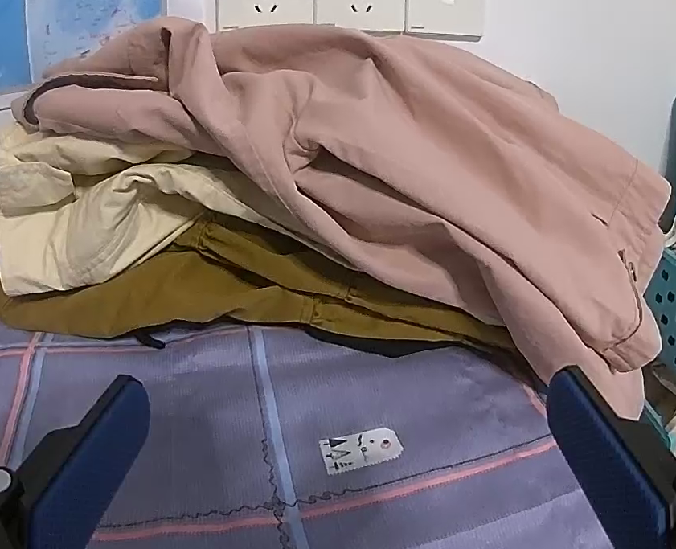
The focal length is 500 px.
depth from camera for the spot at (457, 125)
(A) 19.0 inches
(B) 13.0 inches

(B) 13.0 inches

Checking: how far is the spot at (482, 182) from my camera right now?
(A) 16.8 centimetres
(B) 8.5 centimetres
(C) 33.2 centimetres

(C) 33.2 centimetres

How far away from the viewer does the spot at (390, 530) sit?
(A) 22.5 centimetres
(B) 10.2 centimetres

(A) 22.5 centimetres

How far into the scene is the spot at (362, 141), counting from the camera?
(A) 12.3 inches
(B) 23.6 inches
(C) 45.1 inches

(A) 12.3 inches

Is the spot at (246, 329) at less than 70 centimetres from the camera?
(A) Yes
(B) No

(A) Yes

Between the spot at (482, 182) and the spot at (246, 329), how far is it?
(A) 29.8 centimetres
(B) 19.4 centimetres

(B) 19.4 centimetres

